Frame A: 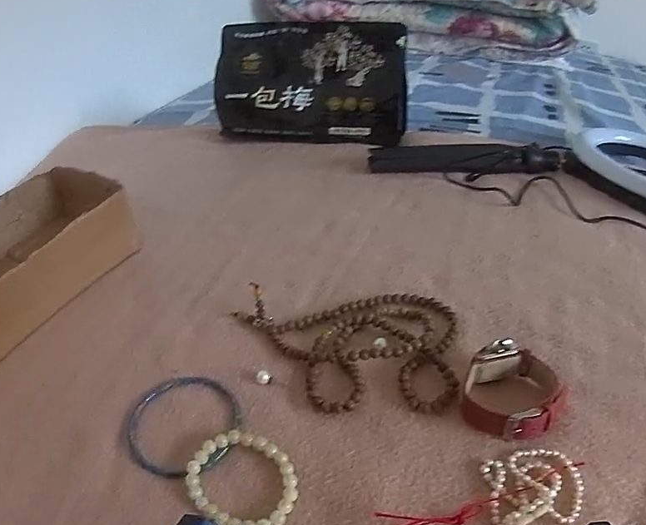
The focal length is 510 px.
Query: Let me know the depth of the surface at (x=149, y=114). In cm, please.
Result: 90.5 cm
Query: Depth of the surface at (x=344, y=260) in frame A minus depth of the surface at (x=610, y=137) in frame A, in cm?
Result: -18.8 cm
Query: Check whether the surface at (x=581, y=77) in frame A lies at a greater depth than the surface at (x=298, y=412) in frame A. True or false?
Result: true
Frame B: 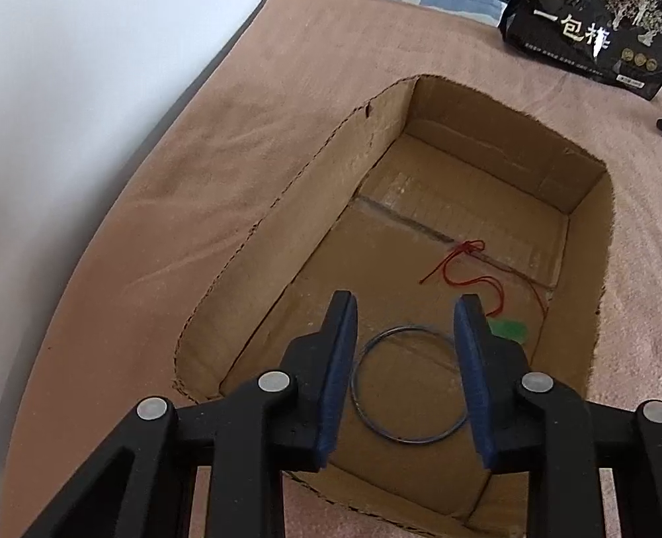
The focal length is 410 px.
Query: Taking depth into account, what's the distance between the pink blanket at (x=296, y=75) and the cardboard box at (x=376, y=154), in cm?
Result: 13.7 cm
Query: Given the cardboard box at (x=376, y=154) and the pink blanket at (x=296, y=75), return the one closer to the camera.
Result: the cardboard box
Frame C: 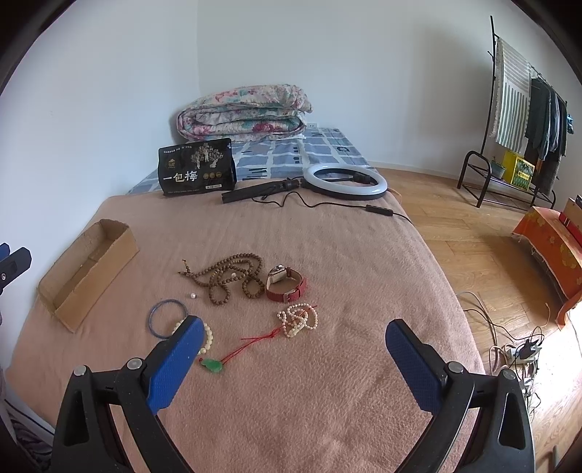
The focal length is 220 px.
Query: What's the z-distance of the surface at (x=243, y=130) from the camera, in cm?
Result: 106.5 cm
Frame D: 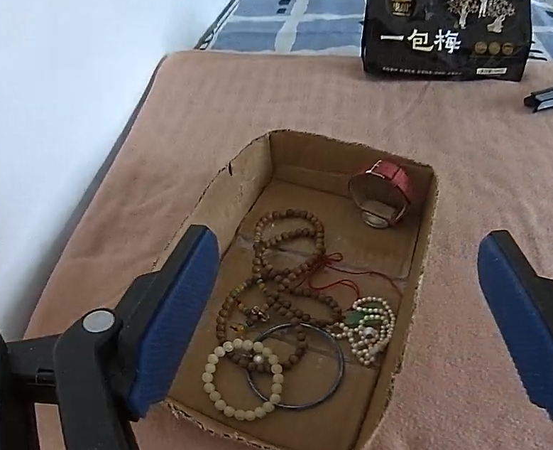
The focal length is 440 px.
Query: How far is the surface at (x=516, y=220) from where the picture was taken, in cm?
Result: 37.9 cm
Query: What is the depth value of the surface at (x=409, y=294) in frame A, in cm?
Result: 36.5 cm
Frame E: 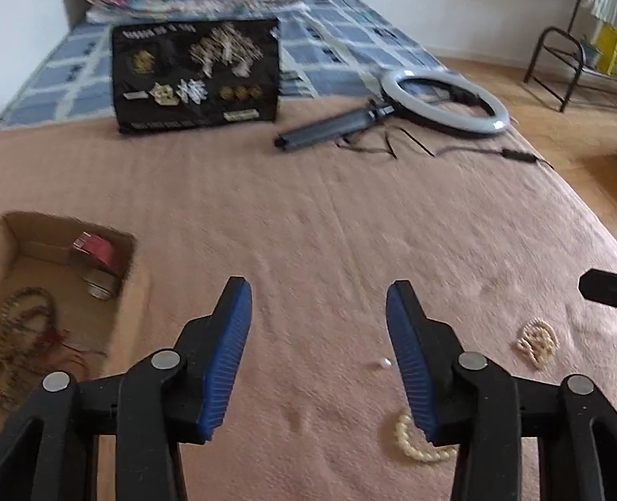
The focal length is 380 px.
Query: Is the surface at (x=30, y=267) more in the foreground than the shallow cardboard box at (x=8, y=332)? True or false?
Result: false
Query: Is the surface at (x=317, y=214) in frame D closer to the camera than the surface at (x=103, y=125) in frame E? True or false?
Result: true
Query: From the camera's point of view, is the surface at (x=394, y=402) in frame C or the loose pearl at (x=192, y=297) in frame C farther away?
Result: the loose pearl at (x=192, y=297) in frame C
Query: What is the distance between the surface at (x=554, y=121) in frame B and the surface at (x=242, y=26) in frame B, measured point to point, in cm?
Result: 36.0 cm
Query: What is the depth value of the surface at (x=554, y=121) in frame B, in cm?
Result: 34.6 cm
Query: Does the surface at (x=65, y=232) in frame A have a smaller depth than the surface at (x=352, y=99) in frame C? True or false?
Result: true
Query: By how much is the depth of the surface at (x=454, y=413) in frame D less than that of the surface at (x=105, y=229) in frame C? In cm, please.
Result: 15.2 cm
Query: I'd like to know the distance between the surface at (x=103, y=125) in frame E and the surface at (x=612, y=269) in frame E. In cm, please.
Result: 75.6 cm
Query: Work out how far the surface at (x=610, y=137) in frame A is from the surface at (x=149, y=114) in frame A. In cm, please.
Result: 76.9 cm
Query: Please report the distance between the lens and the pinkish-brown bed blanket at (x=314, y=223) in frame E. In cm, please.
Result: 40.6 cm
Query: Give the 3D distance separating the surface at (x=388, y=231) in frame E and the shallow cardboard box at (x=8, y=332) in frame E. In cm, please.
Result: 40.4 cm
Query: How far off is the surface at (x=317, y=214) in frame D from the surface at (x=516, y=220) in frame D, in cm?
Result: 19.3 cm
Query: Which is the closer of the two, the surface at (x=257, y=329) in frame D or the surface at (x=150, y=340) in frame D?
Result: the surface at (x=150, y=340) in frame D
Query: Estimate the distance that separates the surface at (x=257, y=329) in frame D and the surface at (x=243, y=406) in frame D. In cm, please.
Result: 6.5 cm
